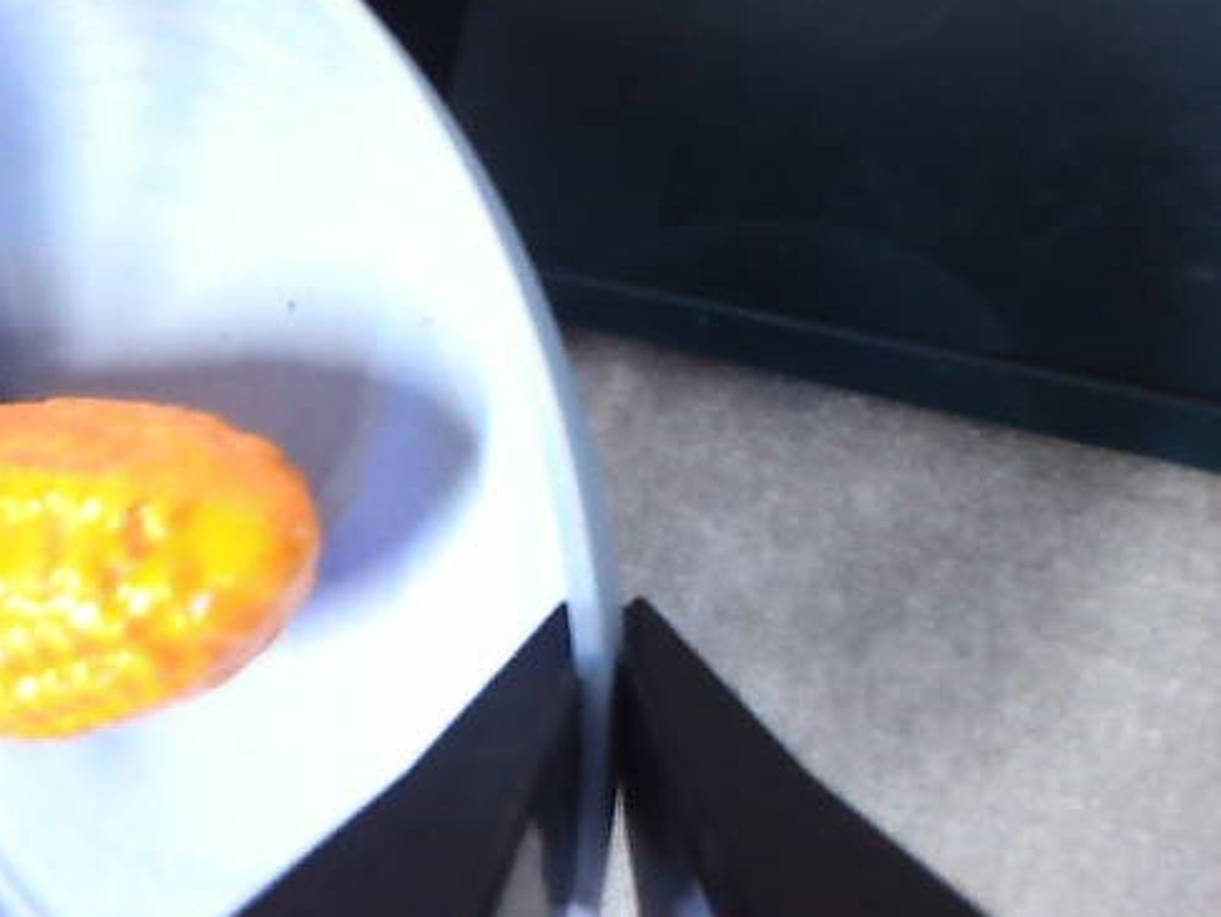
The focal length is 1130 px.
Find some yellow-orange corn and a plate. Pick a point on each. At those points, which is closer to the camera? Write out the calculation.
Yellow-orange corn: pixel (51, 566), depth ≈ 13.8 cm
Plate: pixel (106, 146), depth ≈ 16.4 cm
Depths: 13.8 < 16.4
Answer: yellow-orange corn
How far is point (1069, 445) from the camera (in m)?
0.191
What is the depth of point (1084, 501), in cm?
19.0
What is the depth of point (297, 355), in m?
0.155
